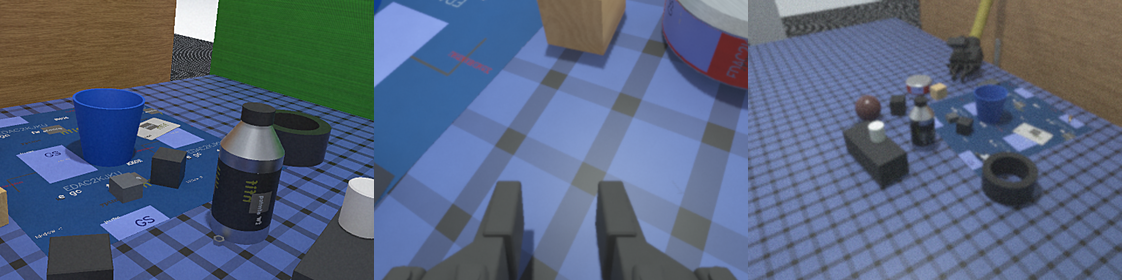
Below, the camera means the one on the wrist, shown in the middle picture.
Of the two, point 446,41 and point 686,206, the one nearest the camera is point 686,206.
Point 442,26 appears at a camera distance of 0.18 m.
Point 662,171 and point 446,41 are 0.14 m apart.
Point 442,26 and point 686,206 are 0.17 m apart.
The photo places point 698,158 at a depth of 0.12 m.
